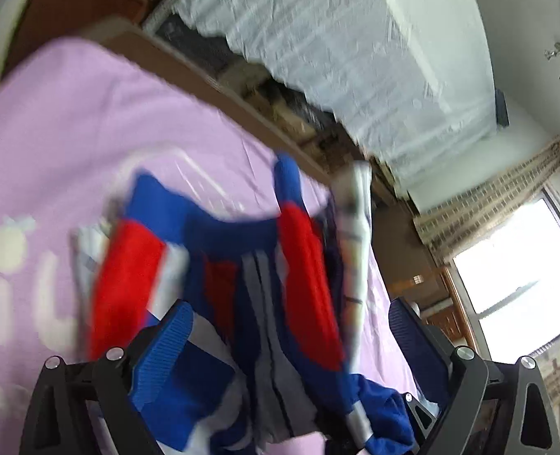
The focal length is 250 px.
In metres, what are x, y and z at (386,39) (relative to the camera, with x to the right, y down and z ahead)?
(0.461, -0.836, 0.820)

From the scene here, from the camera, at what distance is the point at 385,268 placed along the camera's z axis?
5.327 ft

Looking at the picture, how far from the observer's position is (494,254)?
127.2 centimetres

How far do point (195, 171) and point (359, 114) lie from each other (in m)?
1.15

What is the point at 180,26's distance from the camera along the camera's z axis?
0.73 m

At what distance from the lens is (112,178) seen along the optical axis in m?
0.19

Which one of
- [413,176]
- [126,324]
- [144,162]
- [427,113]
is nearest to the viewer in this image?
[126,324]

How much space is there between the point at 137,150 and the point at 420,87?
1.39 metres

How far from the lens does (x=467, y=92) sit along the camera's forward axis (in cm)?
107.4

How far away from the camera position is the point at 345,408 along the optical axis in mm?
107

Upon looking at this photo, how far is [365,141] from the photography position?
132.0 centimetres

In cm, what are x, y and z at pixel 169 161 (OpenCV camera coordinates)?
(-12.5, -7.4, 25.9)

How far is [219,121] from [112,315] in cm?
35.7

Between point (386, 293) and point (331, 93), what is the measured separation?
913 mm

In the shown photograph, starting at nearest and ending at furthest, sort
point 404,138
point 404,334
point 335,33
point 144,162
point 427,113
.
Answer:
point 404,334 → point 144,162 → point 335,33 → point 427,113 → point 404,138

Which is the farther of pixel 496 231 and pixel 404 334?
pixel 496 231

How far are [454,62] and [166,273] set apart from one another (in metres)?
1.58

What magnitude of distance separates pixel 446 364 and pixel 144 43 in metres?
0.54

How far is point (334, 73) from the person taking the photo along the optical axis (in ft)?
3.17

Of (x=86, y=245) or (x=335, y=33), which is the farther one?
(x=335, y=33)

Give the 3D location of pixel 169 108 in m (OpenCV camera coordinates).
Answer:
(-0.156, -0.165, 0.303)

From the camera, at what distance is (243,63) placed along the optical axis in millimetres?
948

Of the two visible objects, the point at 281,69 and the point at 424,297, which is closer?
the point at 281,69
